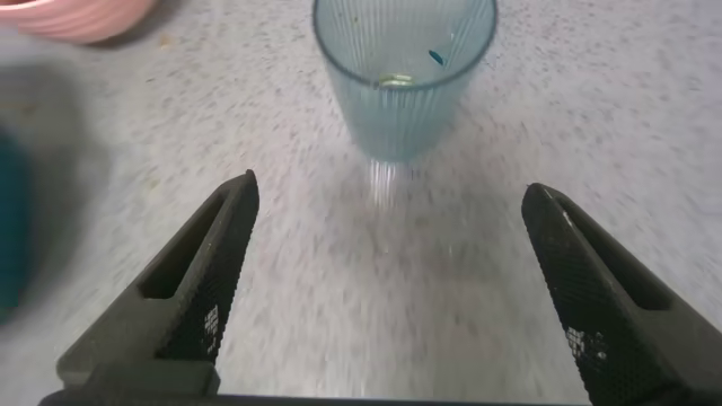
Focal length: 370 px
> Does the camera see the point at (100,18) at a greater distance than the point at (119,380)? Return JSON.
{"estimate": true}
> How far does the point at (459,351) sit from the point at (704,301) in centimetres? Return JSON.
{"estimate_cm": 15.7}
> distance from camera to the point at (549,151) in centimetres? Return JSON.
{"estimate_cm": 25.8}
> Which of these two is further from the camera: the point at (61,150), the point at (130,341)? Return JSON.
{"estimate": "point at (61,150)"}
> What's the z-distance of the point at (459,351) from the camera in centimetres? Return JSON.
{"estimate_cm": 22.9}
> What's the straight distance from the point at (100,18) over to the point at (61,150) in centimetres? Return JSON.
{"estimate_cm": 10.4}
